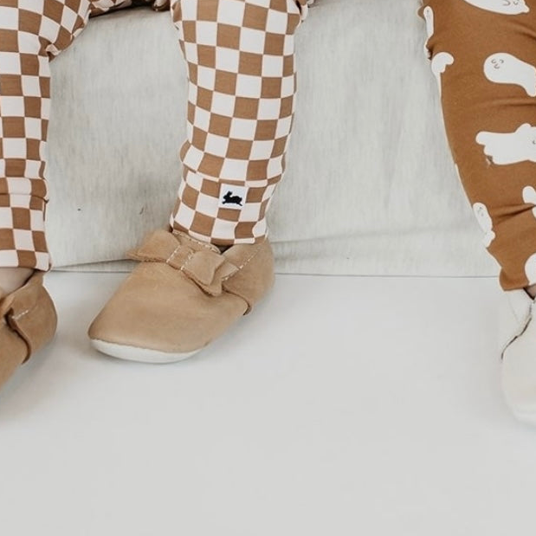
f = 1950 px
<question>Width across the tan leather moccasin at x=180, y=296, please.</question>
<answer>67 millimeters</answer>
